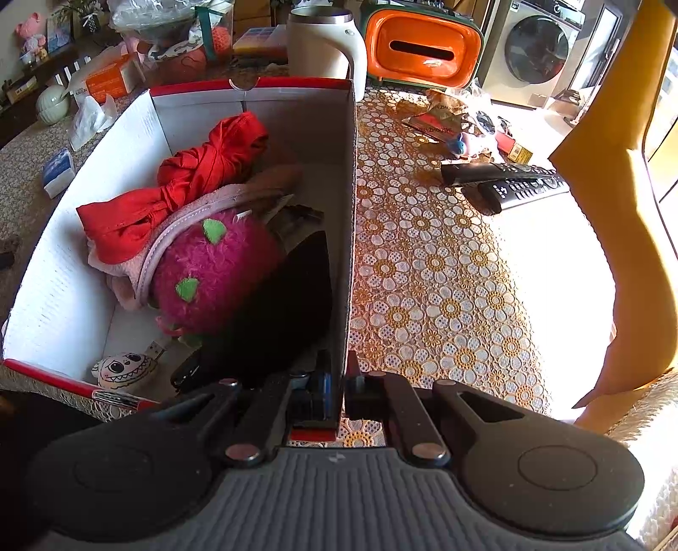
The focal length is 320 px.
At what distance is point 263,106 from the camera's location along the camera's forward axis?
223 millimetres

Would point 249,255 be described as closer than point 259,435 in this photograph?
No

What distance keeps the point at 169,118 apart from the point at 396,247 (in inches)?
9.51

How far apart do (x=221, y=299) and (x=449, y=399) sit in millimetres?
144

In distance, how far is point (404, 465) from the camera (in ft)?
0.186

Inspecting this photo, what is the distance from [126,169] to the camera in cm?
20.1

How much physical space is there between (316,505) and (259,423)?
2.8 cm

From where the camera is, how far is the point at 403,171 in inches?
12.25

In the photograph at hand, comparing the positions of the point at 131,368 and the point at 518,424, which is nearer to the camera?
the point at 518,424

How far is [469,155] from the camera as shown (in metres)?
0.323

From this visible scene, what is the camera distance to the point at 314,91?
0.700 feet

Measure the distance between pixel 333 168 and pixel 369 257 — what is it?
10.9cm

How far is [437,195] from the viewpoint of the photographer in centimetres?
29.1

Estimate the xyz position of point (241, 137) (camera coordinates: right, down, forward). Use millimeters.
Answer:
(-77, -123, 205)

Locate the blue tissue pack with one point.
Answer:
(57,172)

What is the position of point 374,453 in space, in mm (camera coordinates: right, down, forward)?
(6, 32, 61)

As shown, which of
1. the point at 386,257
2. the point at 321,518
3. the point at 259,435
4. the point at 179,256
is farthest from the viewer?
the point at 386,257

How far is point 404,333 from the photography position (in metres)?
0.224
